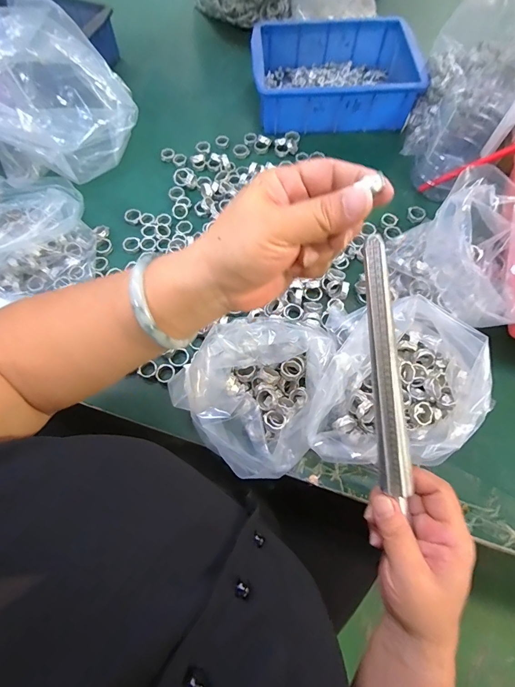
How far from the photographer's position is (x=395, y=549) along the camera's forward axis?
24.3 cm

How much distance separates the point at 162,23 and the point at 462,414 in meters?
0.866

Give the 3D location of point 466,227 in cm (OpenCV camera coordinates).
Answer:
(18.1, -10.1, 30.4)

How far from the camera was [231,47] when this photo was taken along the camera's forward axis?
25.71 inches

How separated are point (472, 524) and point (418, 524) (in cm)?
11.8

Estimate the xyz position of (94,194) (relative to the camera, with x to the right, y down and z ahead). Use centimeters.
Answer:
(-22.5, -20.5, 48.4)

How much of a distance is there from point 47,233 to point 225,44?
0.525 m

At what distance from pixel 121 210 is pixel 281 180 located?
365 millimetres

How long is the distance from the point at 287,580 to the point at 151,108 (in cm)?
65.1

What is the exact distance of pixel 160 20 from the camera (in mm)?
686

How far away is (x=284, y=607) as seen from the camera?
20.7 cm

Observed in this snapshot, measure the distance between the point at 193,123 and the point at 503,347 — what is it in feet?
1.846

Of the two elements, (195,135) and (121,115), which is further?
(195,135)

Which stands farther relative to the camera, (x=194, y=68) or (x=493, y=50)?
(x=194, y=68)

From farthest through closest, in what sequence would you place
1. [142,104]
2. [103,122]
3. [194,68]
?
[194,68]
[142,104]
[103,122]

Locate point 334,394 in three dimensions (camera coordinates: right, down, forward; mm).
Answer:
(68, 45, 310)

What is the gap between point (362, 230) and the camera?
0.470 meters

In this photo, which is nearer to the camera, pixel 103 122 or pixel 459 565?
pixel 459 565

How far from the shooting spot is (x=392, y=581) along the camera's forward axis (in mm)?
244

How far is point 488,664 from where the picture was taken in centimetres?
82.1

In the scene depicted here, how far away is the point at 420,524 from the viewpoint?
0.855 feet

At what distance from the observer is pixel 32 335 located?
243 millimetres

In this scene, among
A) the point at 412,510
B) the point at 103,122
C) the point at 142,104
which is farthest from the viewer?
the point at 142,104
